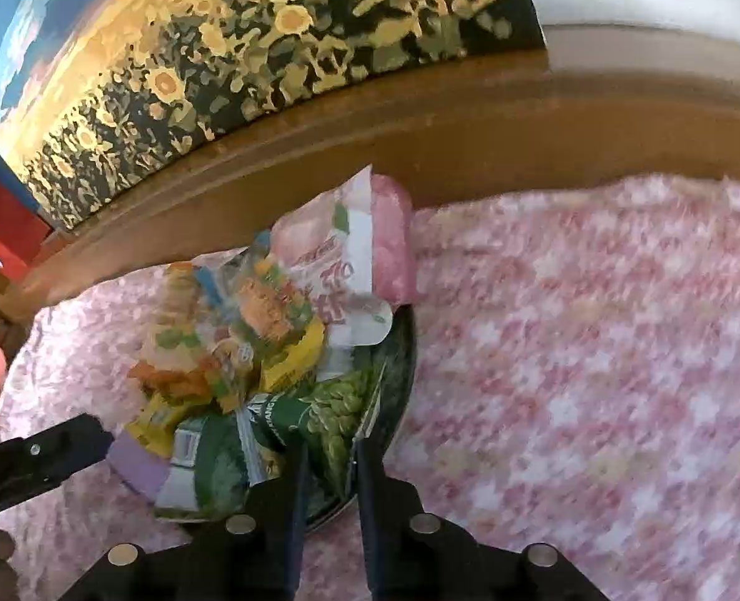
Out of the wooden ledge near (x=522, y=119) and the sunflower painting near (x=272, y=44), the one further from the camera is the sunflower painting.
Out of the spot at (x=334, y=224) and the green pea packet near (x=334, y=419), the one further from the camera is the spot at (x=334, y=224).
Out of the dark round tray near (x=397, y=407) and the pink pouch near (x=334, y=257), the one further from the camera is the pink pouch.
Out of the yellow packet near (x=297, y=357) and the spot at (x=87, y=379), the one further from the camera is the spot at (x=87, y=379).
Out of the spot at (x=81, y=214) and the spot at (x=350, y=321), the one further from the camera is the spot at (x=81, y=214).
